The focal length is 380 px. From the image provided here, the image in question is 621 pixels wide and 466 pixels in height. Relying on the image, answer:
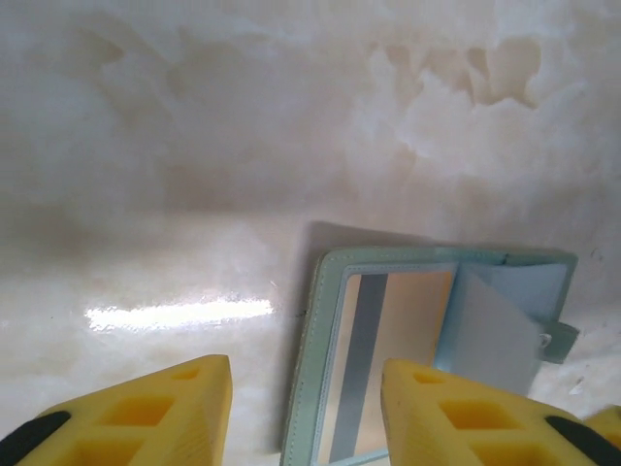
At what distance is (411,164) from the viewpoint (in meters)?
0.15

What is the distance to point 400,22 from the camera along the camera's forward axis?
0.13 m

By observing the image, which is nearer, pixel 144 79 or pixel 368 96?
pixel 144 79

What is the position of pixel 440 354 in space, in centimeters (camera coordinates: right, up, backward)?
(6.5, -5.6, -18.1)

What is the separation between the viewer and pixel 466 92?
0.494 feet

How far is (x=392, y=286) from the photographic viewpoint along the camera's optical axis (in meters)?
0.16

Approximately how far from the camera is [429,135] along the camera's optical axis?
15.0 centimetres

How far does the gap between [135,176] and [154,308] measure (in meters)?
0.04

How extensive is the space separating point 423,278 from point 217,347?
0.09m

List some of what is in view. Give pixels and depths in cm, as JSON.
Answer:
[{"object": "whitish-grey credit card", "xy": [490, 331], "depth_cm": 16.9}, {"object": "tan-orange credit card", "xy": [412, 311], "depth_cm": 16.6}, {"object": "card holder", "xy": [325, 321], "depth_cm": 15.0}]

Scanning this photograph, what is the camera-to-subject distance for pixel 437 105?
0.15 m

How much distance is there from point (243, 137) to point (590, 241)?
0.20m

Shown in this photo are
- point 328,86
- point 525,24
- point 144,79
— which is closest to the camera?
point 144,79

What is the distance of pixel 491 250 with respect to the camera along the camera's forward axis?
179mm

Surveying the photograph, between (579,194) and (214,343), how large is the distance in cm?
19.3

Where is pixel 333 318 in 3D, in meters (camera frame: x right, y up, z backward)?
(0.012, -0.033, -0.152)

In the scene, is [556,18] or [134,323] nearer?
[134,323]

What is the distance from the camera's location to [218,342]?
0.465ft
